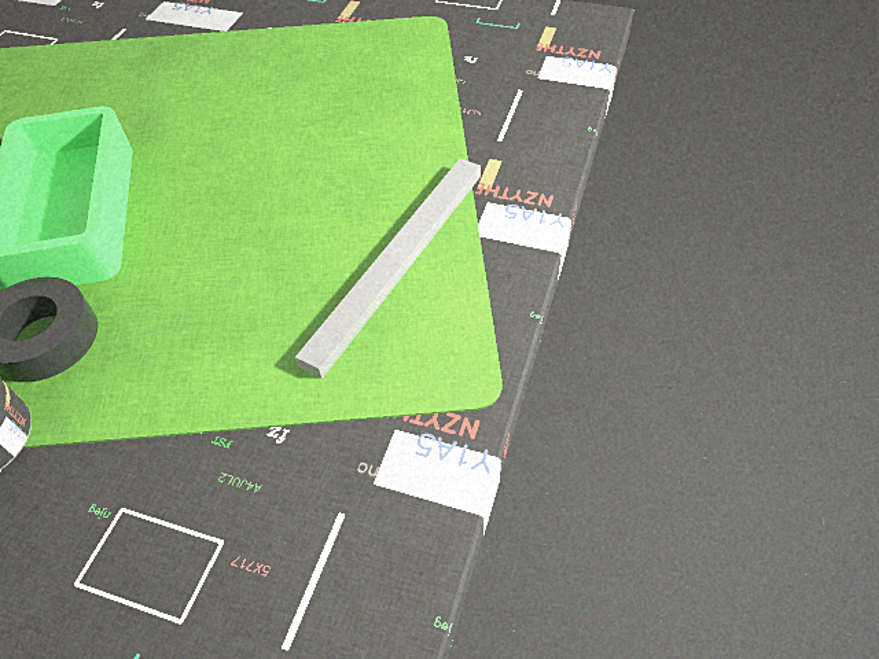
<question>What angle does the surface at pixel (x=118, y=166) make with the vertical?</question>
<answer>0°.</answer>
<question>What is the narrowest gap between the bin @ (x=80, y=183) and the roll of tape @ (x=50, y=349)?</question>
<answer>0.8 centimeters.</answer>
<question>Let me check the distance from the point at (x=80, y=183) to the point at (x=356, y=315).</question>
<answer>23.1 centimeters.</answer>
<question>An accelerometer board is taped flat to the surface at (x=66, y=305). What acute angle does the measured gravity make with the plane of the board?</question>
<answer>90°.</answer>
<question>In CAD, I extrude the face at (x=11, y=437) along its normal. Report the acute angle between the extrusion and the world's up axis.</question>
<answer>90°.</answer>
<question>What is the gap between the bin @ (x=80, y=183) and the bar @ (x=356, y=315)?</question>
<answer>14.2 centimeters.</answer>
